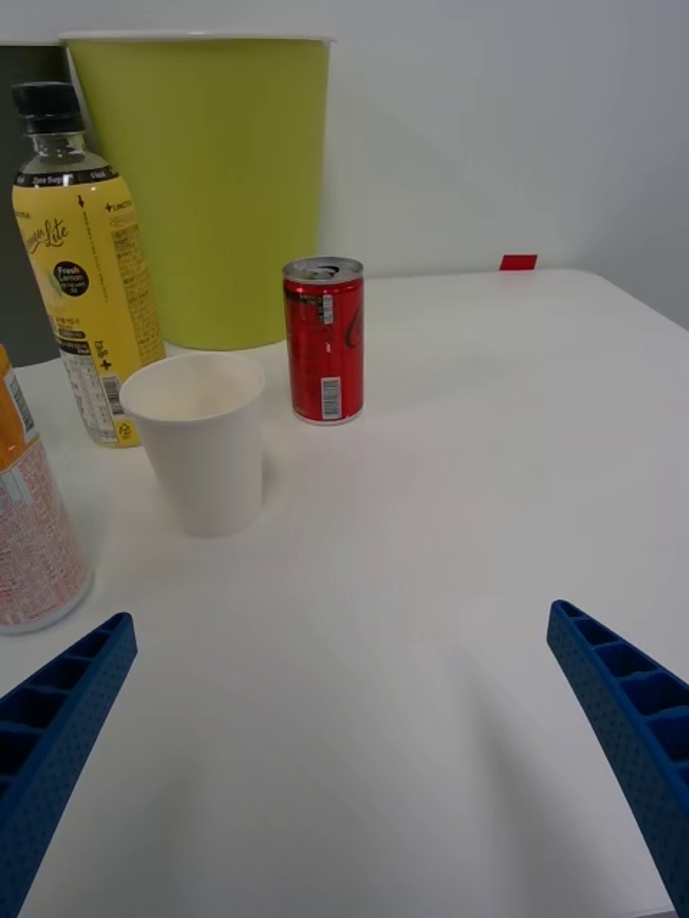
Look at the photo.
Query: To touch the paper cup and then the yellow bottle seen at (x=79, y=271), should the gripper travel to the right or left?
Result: Left
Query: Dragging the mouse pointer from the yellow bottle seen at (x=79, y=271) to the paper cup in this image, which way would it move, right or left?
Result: Right
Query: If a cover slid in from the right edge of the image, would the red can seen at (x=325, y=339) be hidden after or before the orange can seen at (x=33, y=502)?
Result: Before
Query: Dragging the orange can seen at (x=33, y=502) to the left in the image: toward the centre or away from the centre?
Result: Away from the centre
